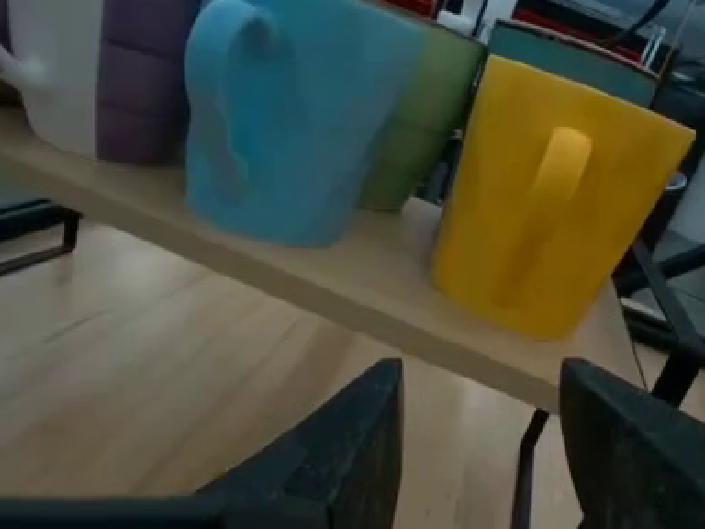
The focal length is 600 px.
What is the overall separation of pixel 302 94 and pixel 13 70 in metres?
0.111

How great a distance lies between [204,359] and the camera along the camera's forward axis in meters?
0.413

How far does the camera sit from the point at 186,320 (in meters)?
0.448

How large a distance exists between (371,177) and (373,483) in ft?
0.854

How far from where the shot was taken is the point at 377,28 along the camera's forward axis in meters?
0.212

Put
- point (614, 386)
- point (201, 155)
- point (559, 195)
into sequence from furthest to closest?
1. point (201, 155)
2. point (559, 195)
3. point (614, 386)

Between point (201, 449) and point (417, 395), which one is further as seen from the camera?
point (417, 395)

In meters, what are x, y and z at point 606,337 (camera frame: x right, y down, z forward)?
(0.117, 0.033, 0.259)

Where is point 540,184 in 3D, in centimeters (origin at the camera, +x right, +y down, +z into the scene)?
(6.5, -2.7, 19.8)

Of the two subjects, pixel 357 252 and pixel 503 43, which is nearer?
pixel 357 252

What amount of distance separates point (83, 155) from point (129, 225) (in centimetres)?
5.1

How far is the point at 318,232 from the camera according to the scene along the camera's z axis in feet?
0.825

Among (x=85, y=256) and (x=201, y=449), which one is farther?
(x=85, y=256)

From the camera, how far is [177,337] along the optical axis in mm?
426

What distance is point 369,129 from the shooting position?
0.237 meters

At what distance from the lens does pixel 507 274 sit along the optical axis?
22.6 centimetres

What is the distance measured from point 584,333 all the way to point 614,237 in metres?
0.059

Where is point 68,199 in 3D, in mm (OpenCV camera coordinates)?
(-108, -25, 247)

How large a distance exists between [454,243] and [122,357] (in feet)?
0.799

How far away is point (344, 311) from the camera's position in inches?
8.73

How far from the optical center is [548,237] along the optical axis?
8.30 inches

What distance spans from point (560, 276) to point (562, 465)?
0.253 metres

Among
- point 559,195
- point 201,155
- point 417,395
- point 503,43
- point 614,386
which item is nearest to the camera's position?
point 614,386
